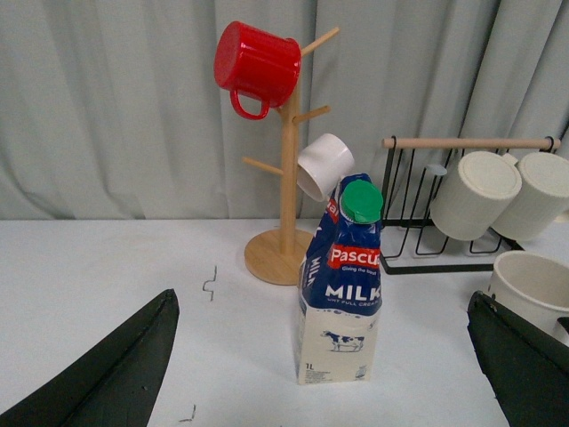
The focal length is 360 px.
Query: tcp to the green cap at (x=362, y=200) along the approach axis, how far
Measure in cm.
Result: That'd be 15.2 centimetres.
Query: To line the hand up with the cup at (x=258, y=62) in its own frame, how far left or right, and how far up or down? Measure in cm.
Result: You'd move 3.4 centimetres left and 2.9 centimetres up.
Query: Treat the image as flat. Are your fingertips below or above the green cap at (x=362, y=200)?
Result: The fingertips appear below the green cap at (x=362, y=200) in the image.
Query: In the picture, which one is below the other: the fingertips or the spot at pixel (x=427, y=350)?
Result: In the picture, the spot at pixel (x=427, y=350) is below the fingertips.
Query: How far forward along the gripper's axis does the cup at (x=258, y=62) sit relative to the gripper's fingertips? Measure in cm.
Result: Estimated 29.6 centimetres.
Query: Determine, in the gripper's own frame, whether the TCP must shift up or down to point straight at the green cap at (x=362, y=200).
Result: The gripper should go down.
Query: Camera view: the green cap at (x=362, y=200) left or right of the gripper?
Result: Hmm, right.
